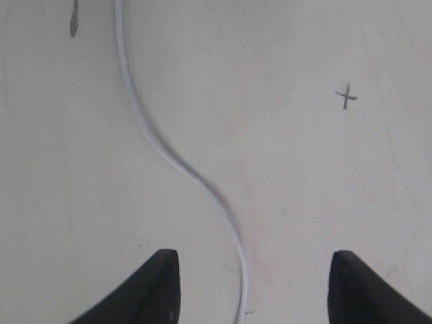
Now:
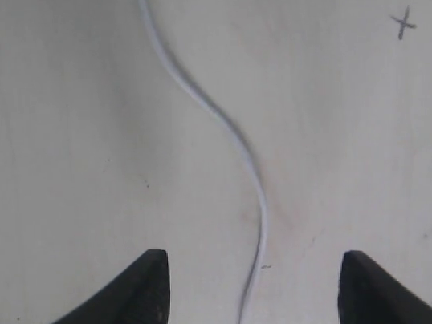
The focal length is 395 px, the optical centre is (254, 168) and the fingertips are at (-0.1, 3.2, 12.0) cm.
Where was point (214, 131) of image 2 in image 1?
[196, 194]
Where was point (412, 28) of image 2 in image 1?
[353, 100]
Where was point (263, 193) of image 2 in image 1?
[242, 246]
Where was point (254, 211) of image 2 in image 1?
[236, 262]
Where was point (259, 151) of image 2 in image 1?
[237, 211]
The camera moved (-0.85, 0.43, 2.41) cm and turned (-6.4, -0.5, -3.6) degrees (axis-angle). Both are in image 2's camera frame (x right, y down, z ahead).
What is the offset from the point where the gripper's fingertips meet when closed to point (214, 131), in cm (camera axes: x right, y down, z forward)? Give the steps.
In image 1: (196, 194)
Lens distortion: small
Without the rotation = (196, 194) rotated by (6.4, 0.5, 3.6) degrees = (199, 146)
Disparity in x = 199 − 214 = -15 px
Pixels from centre = 199 − 254 = -55 px
Depth = (focal length × move right − pixels from centre × move ahead) ÷ disparity = (395 × (-0.85) − (-55) × 2.41) ÷ (-15) = (-335.75 − (-132.55)) ÷ (-15) = -203.2 ÷ (-15) = 13.5 cm
Right of the camera = (x − centre x) × depth ÷ focal length = (214 − 254) × 13.5 ÷ 395 = -1.4 cm
Down from the camera = (y − centre y) × depth ÷ focal length = (131 − 168) × 13.5 ÷ 395 = -1.3 cm
From the fingertips = (right, down, depth) − fingertips = (-1.4, -1.3, 13.5) − (-0.1, 3.2, 12.0) = (-1.3, -4.5, 1.5) cm
Between the fingers? no
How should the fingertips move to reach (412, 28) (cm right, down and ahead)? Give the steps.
In image 1: (353, 100)
Lens distortion: small
Without the rotation = (353, 100) rotated by (6.4, 0.5, 3.6) degrees = (365, 60)
Disparity in x = 365 − 412 = -47 px
Pixels from centre = 365 − 254 = 111 px
Depth = (focal length × move right − pixels from centre × move ahead) ÷ disparity = (395 × (-0.85) − 111 × 2.41) ÷ (-47) = (-335.75 − 267.51) ÷ (-47) = -603.26 ÷ (-47) = 12.8 cm
Right of the camera = (x − centre x) × depth ÷ focal length = (412 − 254) × 12.8 ÷ 395 = 5.1 cm
Down from the camera = (y − centre y) × depth ÷ focal length = (28 − 168) × 12.8 ÷ 395 = -4.5 cm
From the fingertips = (right, down, depth) − fingertips = (5.1, -4.5, 12.8) − (-0.1, 3.2, 12.0) = (5.2, -7.7, 0.8) cm
Between the fingers? no
